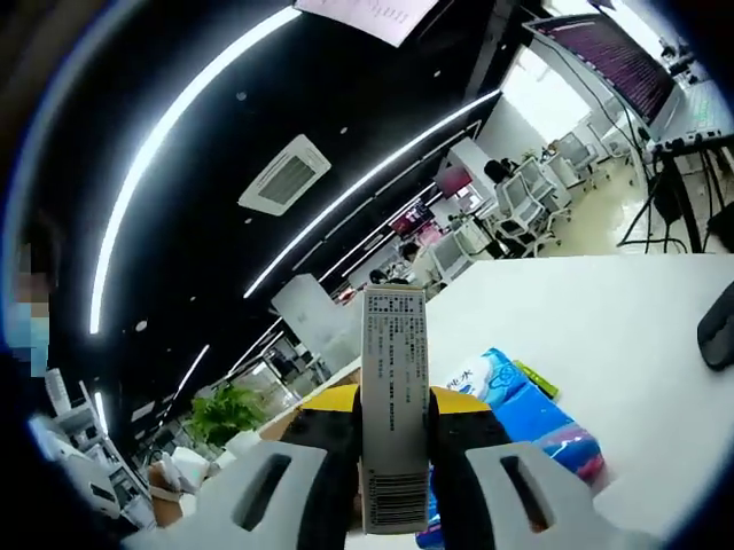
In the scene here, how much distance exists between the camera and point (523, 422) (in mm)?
135

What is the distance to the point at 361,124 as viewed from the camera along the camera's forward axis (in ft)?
8.563

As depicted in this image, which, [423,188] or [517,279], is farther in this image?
[423,188]

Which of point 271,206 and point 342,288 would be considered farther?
point 342,288

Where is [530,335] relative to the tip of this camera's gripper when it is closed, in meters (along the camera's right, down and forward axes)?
(0.215, 0.029, 0.186)

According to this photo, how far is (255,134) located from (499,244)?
123.21 inches

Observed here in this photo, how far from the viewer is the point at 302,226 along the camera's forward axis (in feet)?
11.839

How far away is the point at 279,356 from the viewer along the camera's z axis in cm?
448.5

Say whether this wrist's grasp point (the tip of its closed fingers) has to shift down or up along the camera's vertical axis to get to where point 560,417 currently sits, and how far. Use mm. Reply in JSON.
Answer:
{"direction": "down", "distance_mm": 37}

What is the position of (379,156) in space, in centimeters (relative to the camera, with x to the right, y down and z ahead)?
(-4.5, -194.3, 344.6)

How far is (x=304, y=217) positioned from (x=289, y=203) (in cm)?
56.5

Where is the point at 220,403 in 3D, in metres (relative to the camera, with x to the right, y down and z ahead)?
(-0.591, 0.455, 0.656)

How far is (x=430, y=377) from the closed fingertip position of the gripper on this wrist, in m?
0.356

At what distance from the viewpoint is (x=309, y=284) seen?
4226 mm

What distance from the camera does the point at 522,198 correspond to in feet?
8.139

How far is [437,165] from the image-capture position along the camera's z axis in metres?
4.713

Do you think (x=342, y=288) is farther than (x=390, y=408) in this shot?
Yes

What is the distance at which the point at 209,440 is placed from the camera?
553 millimetres

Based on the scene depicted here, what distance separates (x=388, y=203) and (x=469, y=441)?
4.726 metres

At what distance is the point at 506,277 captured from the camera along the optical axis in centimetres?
59.8

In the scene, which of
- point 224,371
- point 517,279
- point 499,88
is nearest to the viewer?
point 517,279

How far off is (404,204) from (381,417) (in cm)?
474.2

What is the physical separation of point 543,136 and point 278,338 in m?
6.684

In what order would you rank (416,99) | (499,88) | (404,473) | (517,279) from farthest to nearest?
(499,88) → (416,99) → (517,279) → (404,473)

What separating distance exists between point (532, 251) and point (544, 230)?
46.2 cm

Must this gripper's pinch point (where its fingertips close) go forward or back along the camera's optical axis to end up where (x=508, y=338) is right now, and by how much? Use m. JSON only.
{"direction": "forward", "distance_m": 0.226}

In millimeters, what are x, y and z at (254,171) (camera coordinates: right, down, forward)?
(-1333, -1138, 2086)
